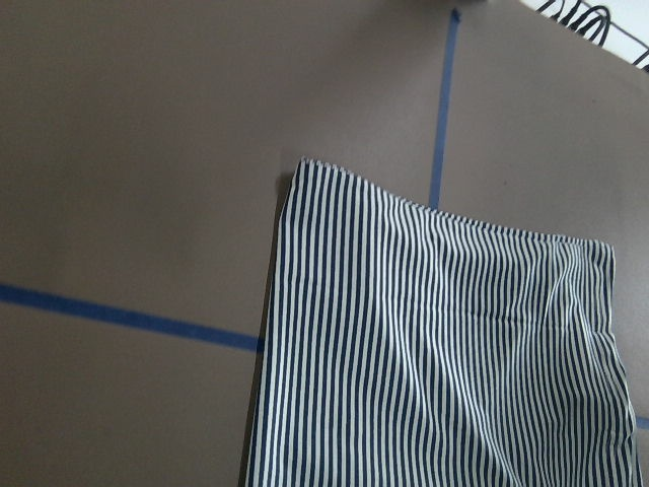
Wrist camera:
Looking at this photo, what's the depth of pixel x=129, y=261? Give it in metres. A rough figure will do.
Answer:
Its depth is about 0.29 metres.
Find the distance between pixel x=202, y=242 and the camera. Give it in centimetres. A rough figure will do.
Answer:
Around 31 centimetres.
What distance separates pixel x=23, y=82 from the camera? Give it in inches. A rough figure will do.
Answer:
Roughly 11 inches from the viewpoint.
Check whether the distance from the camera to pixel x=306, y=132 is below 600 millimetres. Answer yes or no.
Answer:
Yes
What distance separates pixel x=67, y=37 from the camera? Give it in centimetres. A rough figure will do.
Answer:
It's about 31 centimetres away.
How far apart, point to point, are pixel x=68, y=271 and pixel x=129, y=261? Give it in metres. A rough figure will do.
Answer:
Approximately 0.03 metres.
